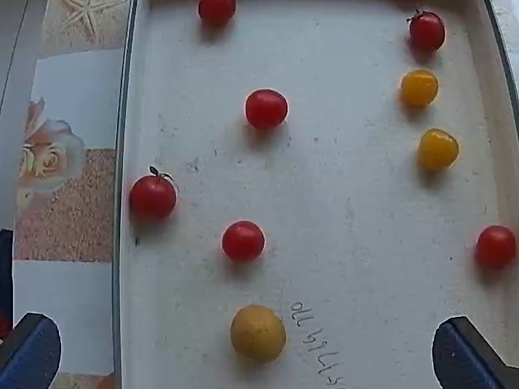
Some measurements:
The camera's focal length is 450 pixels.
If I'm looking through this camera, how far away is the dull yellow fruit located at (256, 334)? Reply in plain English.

The z-distance from the camera to the dull yellow fruit located at (256, 334) is 7.7 inches.

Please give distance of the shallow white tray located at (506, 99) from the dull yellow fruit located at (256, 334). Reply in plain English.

The shallow white tray located at (506, 99) and the dull yellow fruit located at (256, 334) are 7.2 inches apart.

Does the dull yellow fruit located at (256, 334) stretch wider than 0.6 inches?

yes

